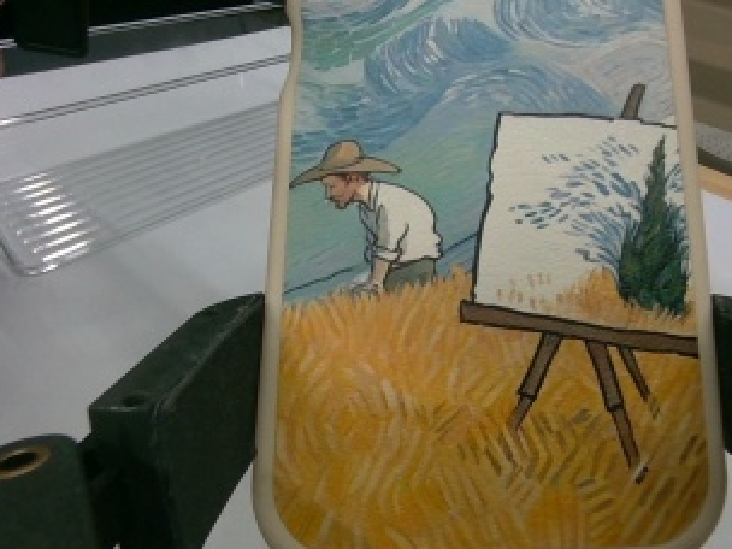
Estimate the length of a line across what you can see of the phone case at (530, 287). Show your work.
Actual size ≈ 7.2 cm
Edges: (268, 287), (706, 287)
Size in the image = 706 − 268 = 438 px
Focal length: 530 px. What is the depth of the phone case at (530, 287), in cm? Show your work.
Depth = focal length × actual size / size in the image = 530 × 7.2 / 438 = 8.7 cm
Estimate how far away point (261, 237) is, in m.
0.290
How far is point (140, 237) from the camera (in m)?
0.281
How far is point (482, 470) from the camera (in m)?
0.080
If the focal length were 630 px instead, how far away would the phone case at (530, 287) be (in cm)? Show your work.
Depth = focal length × actual size / size in the image = 630 × 7.2 / 438 = 10.4 cm
